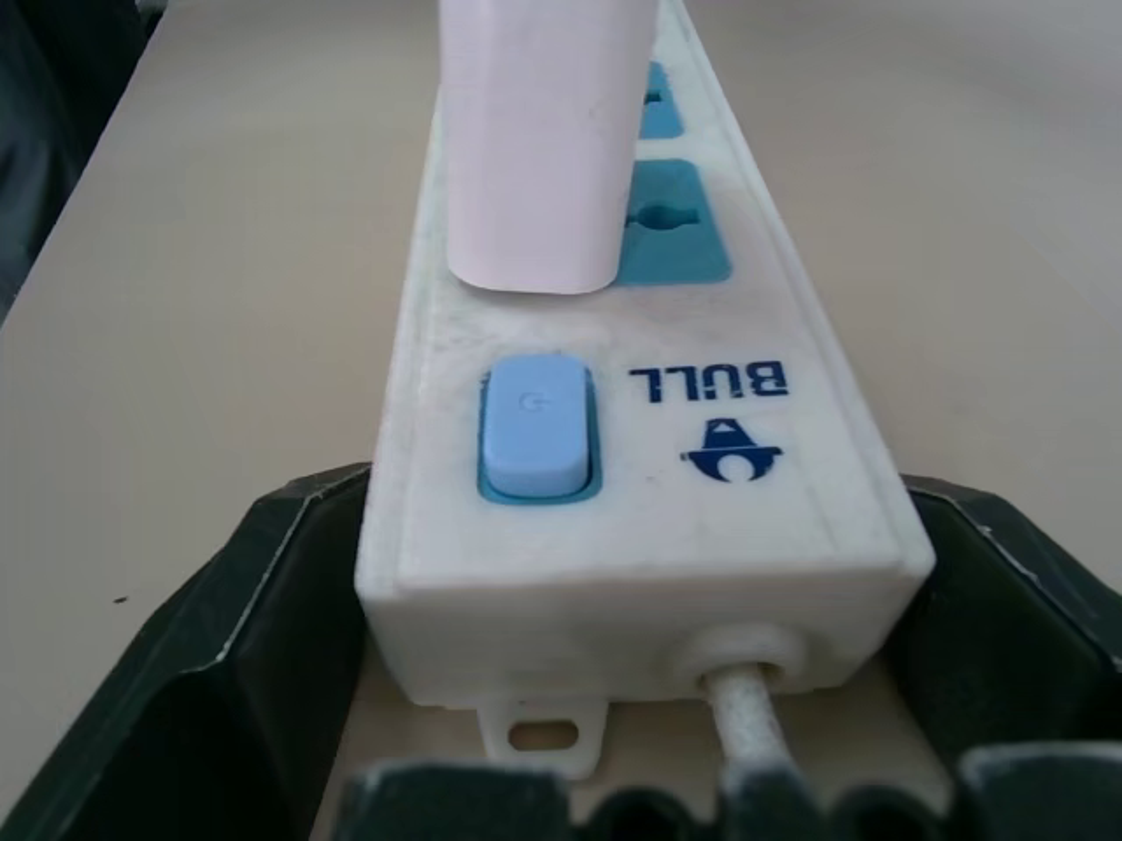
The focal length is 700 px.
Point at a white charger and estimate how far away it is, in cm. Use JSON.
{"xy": [733, 544], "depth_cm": 6.5}
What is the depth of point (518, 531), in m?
0.067
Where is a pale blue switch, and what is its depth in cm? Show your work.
Position in the image: (535, 398)
Edges: (484, 426), (588, 426)
Span in pixels = 588 - 484 = 104 px
Physical span ≈ 1.1 cm
Distance = focal length × physical span / span in pixels = 700 × 1.1 / 104 = 7.4 cm
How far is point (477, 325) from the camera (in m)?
0.086
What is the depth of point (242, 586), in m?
0.063
